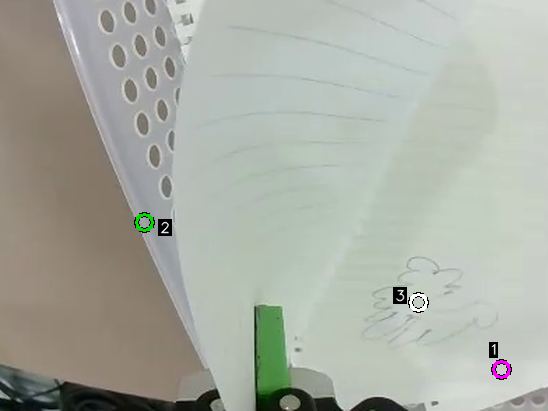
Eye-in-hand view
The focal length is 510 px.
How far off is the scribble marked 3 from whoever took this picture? It's about 8.2 inches away.
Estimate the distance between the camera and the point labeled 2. The point labeled 2 sits about 6.6 inches away.
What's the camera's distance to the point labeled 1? The camera is 8.7 inches from the point labeled 1.
